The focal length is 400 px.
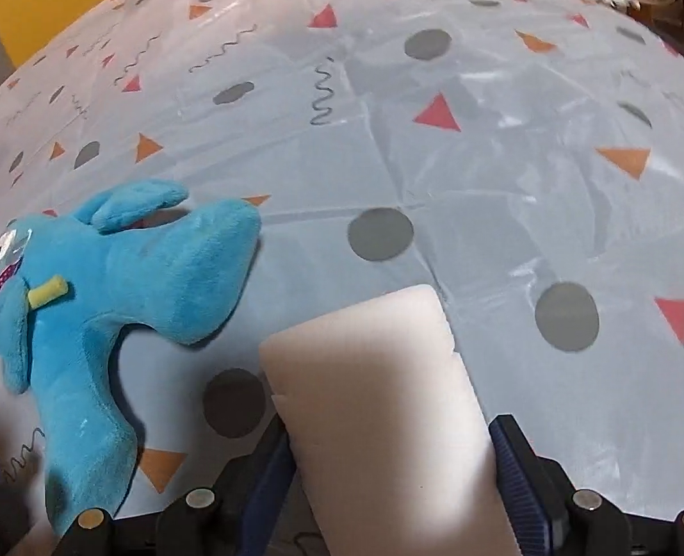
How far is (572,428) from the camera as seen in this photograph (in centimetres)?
12.4

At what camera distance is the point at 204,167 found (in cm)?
22.4

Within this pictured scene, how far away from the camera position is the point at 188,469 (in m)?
0.147

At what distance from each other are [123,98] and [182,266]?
0.841 ft

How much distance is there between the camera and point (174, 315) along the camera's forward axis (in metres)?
0.140

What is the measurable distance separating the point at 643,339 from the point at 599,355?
0.026 m

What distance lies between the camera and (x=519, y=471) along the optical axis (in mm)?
78

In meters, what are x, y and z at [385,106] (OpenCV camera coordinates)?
(0.023, -0.102, 0.216)

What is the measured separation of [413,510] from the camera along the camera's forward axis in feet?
0.290

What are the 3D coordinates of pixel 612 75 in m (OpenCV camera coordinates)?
(0.188, -0.155, 0.208)

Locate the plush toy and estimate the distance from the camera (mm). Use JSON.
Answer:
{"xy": [113, 305], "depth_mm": 144}

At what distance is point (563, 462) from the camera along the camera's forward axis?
4.68 inches

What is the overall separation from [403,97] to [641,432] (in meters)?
0.215

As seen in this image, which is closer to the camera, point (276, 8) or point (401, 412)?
point (401, 412)

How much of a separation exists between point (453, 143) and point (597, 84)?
129mm

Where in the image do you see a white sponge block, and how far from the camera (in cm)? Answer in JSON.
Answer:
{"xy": [389, 445], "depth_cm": 9.5}

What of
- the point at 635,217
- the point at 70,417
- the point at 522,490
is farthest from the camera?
the point at 635,217

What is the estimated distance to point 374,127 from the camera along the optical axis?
0.211 meters

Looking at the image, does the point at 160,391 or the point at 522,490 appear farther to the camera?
the point at 160,391

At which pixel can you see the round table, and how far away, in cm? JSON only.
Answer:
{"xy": [529, 124], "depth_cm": 19.4}
